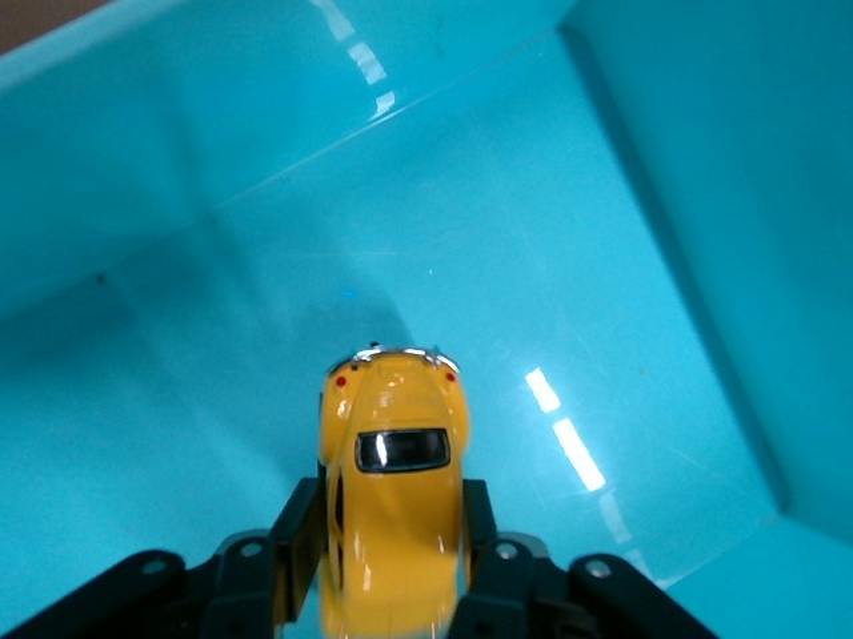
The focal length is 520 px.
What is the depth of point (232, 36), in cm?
10.9
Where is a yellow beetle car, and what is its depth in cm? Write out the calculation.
Position in the image: (392, 405)
Edge pixels: (327, 493), (461, 493)
Apparent size = 461 - 327 = 134 px
Physical size: about 3.8 cm
Distance from the camera = focal length * physical size / apparent size = 520 * 3.8 / 134 = 14.7 cm
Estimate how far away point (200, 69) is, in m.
0.114
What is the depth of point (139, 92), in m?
0.111
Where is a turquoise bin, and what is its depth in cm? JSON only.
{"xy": [588, 196], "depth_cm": 19.4}
